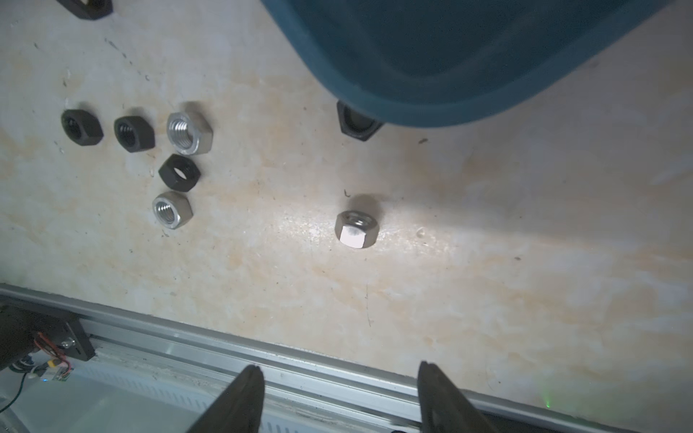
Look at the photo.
If someone said the camera shows the larger black nut at 133,130 on the gripper's right, would you disagree or agree?
disagree
Which direction, right or left, would the larger black nut at 133,130 need to go to end up on the other side of the silver nut at 357,227 as seen by the camera?
right
